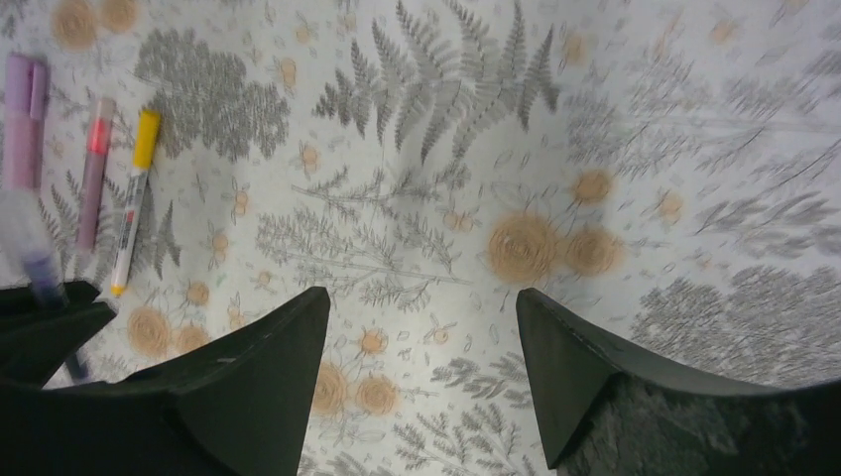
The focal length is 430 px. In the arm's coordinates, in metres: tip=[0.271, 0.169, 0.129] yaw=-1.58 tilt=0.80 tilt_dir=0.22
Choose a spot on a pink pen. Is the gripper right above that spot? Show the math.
Pink pen: pixel (103, 108)
Going straight down, the gripper lands at: (471, 252)
Gap right in the image: about -0.272 m
Gap up in the image: about 0.103 m
Image right, in the arm's axes = (cos(yaw), sin(yaw)) = (cos(-1.58), sin(-1.58)) = (-0.009, -1.000)
Image up, in the arm's axes = (-sin(yaw), cos(yaw)) = (1.000, -0.009)
Move = gap right * image right + gap up * image up = -0.272 * (-0.009, -1.000) + 0.103 * (1.000, -0.009) = (0.105, 0.271) m
New position = tip + move = (0.271, 0.169) + (0.105, 0.271) = (0.376, 0.440) m
Distance to move = sqrt(0.105^2 + 0.271^2) = 0.291 m
Lined up (within 0.02 m)? 0.291 >= 0.02, so no
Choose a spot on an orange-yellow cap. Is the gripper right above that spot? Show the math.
Orange-yellow cap: pixel (150, 118)
Going straight down, the gripper lands at: (471, 252)
Gap right in the image: about -0.226 m
Gap up in the image: about 0.092 m
Image right, in the arm's axes = (cos(yaw), sin(yaw)) = (cos(-1.58), sin(-1.58)) = (-0.009, -1.000)
Image up, in the arm's axes = (-sin(yaw), cos(yaw)) = (1.000, -0.009)
Move = gap right * image right + gap up * image up = -0.226 * (-0.009, -1.000) + 0.092 * (1.000, -0.009) = (0.094, 0.225) m
New position = tip + move = (0.271, 0.169) + (0.094, 0.225) = (0.365, 0.394) m
Distance to move = sqrt(0.094^2 + 0.225^2) = 0.244 m
Lined up (within 0.02 m)? 0.244 >= 0.02, so no
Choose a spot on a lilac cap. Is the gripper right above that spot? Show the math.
Lilac cap: pixel (25, 69)
Going straight down, the gripper lands at: (471, 252)
Gap right in the image: about -0.323 m
Gap up in the image: about 0.130 m
Image right, in the arm's axes = (cos(yaw), sin(yaw)) = (cos(-1.58), sin(-1.58)) = (-0.009, -1.000)
Image up, in the arm's axes = (-sin(yaw), cos(yaw)) = (1.000, -0.009)
Move = gap right * image right + gap up * image up = -0.323 * (-0.009, -1.000) + 0.130 * (1.000, -0.009) = (0.133, 0.322) m
New position = tip + move = (0.271, 0.169) + (0.133, 0.322) = (0.404, 0.491) m
Distance to move = sqrt(0.133^2 + 0.322^2) = 0.348 m
Lined up (within 0.02 m)? 0.348 >= 0.02, so no
